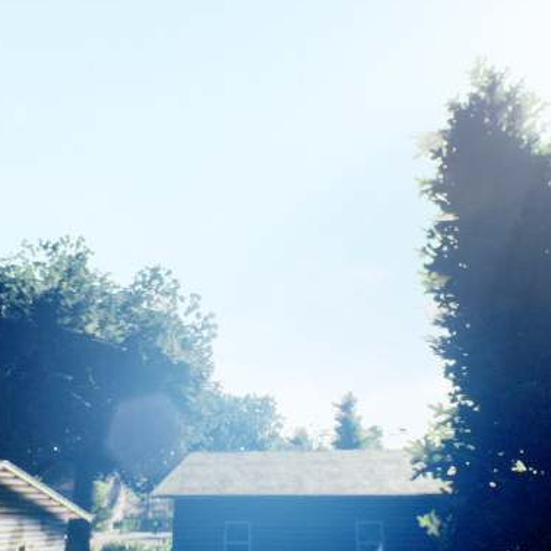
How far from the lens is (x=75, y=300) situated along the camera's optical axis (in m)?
31.3

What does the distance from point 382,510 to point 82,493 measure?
26764 mm

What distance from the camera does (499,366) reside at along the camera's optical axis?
46.8 feet

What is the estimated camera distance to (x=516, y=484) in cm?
1235

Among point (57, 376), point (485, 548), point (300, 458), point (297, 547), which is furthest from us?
point (57, 376)

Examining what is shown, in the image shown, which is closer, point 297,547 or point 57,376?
point 297,547

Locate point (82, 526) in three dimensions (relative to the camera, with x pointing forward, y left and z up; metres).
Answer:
(32.79, 14.88, -19.40)

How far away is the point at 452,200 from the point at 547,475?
33.6ft

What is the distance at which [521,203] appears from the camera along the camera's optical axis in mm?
16060

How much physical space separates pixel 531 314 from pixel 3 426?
3571cm

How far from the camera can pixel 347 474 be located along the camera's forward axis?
1850 centimetres

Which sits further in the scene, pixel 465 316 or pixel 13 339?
pixel 13 339

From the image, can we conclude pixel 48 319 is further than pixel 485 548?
Yes

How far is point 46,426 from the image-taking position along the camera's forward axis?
29273 millimetres

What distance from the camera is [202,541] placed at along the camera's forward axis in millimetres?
16746

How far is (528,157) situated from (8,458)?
3744cm

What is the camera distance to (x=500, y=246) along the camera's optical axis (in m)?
16.1

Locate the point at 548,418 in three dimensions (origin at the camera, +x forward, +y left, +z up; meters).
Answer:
(13.46, -7.83, -4.20)

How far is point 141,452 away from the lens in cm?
3500

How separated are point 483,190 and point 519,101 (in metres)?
5.43

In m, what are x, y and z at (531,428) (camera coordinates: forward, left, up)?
(13.49, -7.38, -4.53)

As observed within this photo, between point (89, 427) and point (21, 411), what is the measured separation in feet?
21.0

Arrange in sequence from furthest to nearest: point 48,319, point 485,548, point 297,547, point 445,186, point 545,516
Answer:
1. point 48,319
2. point 445,186
3. point 297,547
4. point 485,548
5. point 545,516
